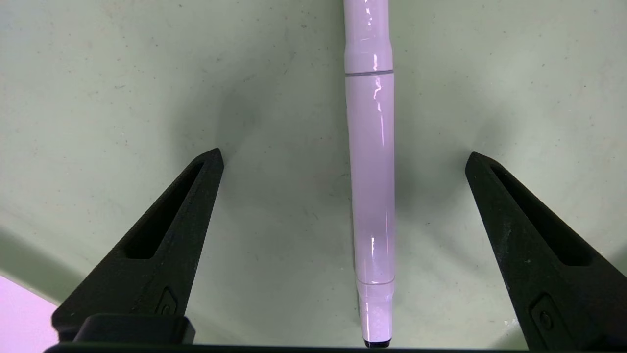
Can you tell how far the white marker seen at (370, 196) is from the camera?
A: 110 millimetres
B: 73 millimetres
A

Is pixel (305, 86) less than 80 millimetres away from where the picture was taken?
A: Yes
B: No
B

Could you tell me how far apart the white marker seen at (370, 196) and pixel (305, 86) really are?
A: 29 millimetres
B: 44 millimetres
B

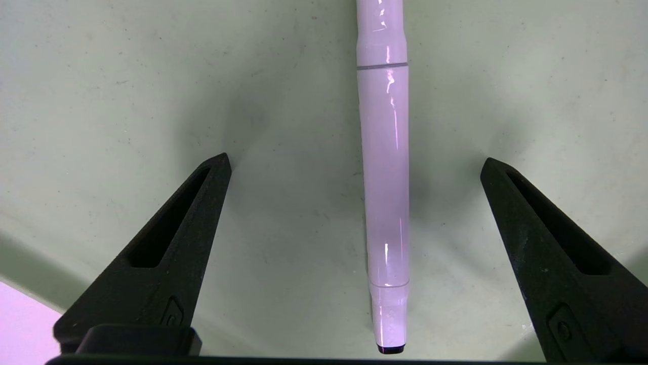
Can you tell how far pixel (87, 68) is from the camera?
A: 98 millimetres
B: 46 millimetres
A

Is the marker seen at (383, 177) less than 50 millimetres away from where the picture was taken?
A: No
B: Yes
A

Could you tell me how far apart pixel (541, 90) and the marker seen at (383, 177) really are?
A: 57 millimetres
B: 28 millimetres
A

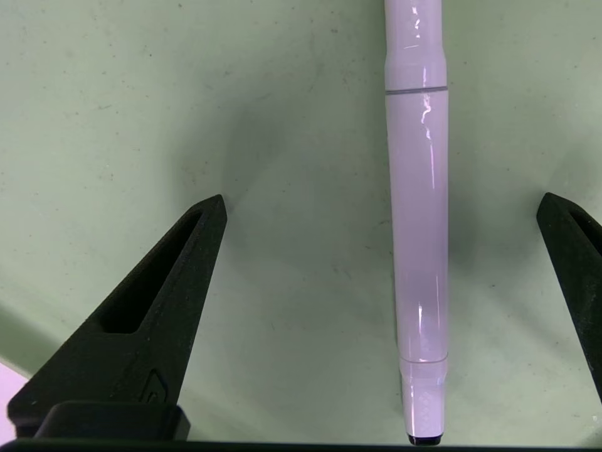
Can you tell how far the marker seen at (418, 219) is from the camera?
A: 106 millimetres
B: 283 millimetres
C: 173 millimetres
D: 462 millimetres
A

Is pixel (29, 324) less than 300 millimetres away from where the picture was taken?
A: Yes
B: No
A

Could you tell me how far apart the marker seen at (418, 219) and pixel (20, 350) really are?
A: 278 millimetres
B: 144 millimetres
B

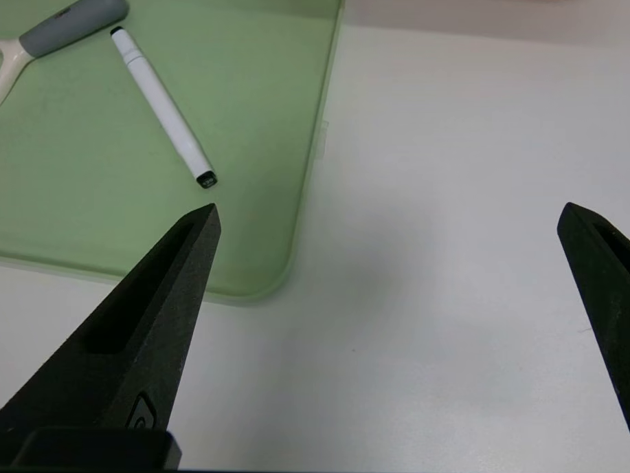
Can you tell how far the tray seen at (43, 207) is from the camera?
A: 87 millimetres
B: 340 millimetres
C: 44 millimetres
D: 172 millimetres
B

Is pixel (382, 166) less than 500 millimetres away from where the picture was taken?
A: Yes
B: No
A

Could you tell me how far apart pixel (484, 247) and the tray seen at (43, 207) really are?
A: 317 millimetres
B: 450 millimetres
A

